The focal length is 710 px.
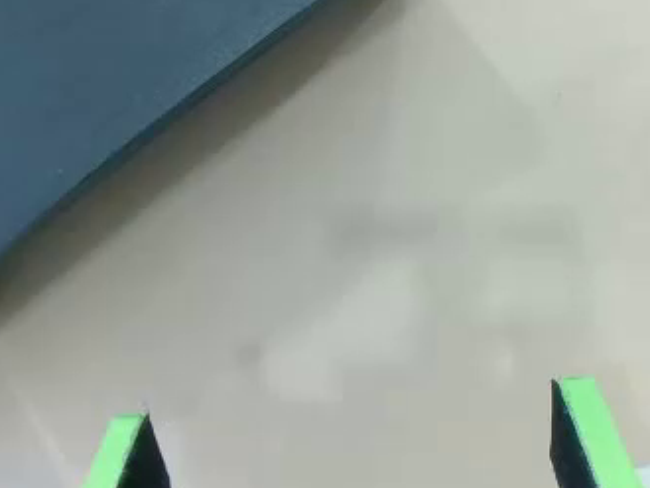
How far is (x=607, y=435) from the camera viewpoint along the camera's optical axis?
0.115 metres

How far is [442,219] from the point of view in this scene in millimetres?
243

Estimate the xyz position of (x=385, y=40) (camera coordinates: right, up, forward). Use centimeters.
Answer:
(2.2, 7.3, 25.0)

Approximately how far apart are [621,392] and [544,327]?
36 mm

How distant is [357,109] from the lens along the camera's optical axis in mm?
251

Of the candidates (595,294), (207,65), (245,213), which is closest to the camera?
(207,65)

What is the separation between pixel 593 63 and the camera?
236mm

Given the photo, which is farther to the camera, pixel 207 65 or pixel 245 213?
pixel 245 213

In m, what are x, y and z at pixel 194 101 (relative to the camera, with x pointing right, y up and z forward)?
(-0.038, 0.041, 0.202)

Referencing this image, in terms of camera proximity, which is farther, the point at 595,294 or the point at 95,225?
the point at 95,225

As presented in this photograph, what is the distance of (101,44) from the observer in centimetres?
19.7

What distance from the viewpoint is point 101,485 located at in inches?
4.59

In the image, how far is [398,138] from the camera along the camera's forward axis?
0.812ft

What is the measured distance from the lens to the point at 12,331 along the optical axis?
272 mm

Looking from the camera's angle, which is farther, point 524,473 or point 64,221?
point 64,221

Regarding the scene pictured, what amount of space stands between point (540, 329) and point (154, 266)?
141 mm

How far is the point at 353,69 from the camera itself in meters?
0.252

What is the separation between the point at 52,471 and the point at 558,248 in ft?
0.696

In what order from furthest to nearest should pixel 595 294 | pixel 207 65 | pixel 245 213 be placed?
pixel 245 213, pixel 595 294, pixel 207 65

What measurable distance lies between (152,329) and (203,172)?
62 mm

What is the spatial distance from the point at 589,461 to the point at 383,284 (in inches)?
5.49

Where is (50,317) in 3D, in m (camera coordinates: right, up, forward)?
(-0.109, -0.030, 0.269)

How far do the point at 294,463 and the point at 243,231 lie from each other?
0.085 m
